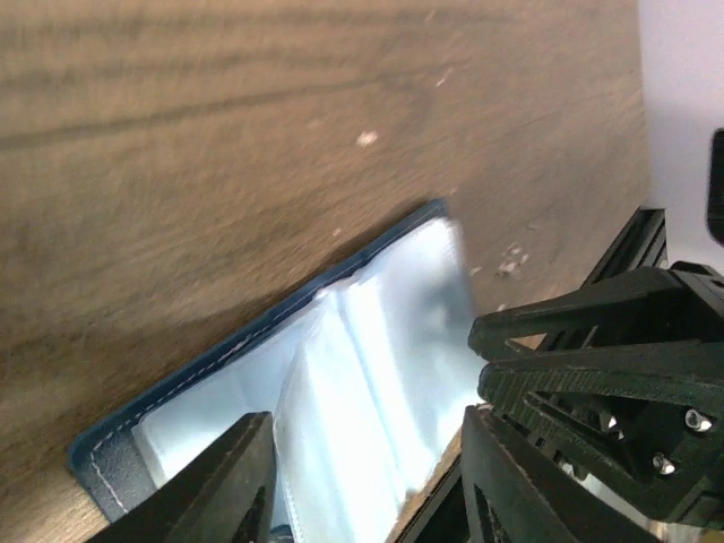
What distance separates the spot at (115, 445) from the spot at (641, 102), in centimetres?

58.1

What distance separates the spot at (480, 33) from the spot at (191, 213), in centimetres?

18.7

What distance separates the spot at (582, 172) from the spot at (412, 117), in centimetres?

21.8

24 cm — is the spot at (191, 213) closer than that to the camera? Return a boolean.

true

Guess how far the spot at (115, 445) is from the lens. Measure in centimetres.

10.2

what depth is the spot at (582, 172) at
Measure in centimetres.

34.5

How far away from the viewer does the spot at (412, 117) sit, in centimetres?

18.7

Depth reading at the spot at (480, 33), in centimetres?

22.8

